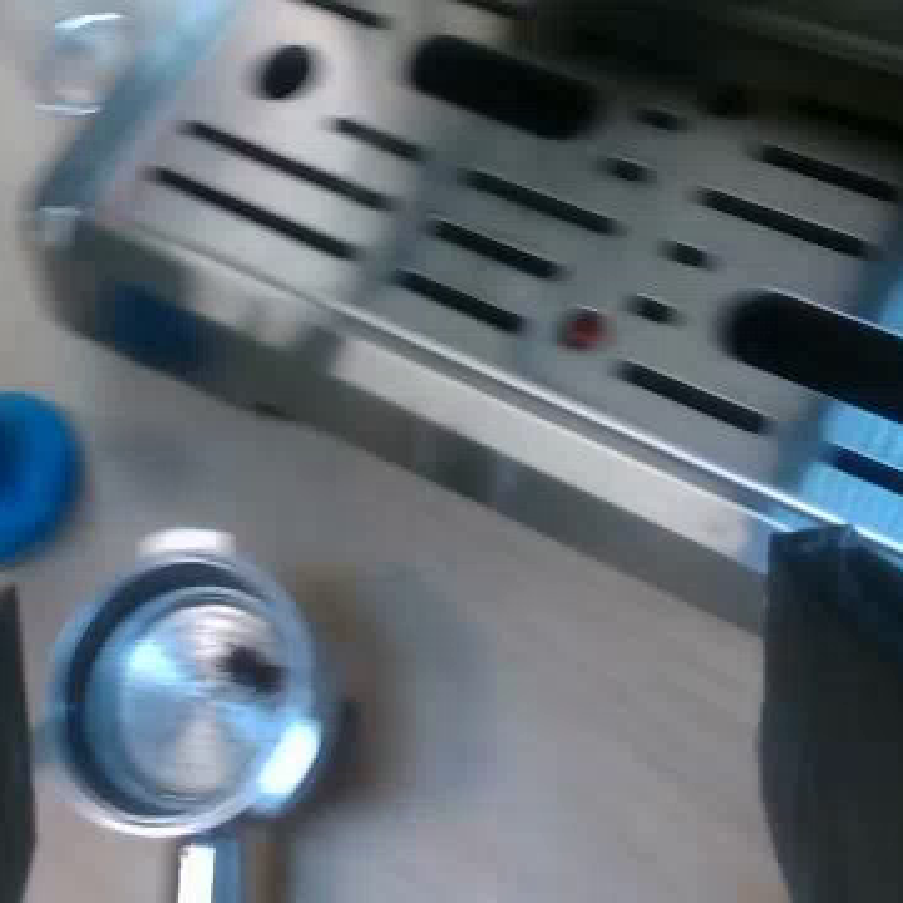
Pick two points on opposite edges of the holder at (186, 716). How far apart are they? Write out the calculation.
Real size: about 5.9 cm
Edge pixels: (101, 824), (300, 612)
Size in the image = sqrt((300 - 101)^2 + (824 - 612)^2) = 291 px
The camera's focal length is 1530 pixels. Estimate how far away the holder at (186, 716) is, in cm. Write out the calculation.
Depth = focal length * real size / size in the image = 1530 * 5.9 / 291 = 31.0 cm
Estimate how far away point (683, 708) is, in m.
0.360
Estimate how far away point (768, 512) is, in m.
0.319
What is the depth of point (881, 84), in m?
0.358
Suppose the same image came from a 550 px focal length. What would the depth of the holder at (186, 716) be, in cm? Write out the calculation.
Depth = focal length * real size / size in the image = 550 * 5.9 / 291 = 11.2 cm
